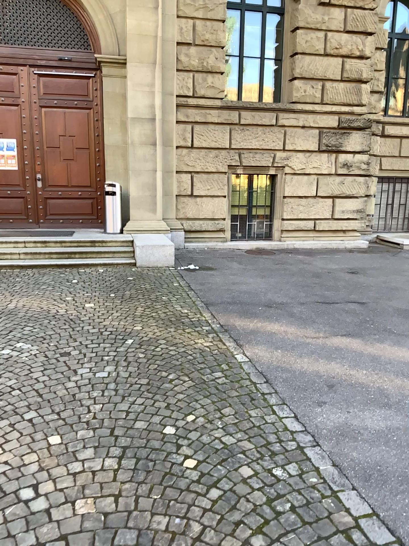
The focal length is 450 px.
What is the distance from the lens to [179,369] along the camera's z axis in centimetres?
387

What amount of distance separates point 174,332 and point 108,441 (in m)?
1.91

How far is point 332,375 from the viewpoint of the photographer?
3.78 m

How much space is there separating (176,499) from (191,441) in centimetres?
52

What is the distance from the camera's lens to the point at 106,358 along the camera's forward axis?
13.2 ft

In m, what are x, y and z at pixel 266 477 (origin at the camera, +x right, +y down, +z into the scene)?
(0.35, 1.17, 2.51)

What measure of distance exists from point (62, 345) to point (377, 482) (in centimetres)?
294

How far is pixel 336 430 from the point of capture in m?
2.97

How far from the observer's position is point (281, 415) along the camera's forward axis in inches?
124

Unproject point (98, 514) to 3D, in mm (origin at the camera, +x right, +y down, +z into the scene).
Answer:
(-521, 1216, 2232)

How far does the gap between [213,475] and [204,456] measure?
183 mm

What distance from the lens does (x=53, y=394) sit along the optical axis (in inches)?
133

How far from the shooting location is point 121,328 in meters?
4.74

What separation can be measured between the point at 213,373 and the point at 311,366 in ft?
2.84

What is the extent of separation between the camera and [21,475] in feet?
8.22

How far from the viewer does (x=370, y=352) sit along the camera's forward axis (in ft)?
14.0

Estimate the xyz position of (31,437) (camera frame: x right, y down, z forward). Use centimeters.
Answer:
(-108, 107, 285)
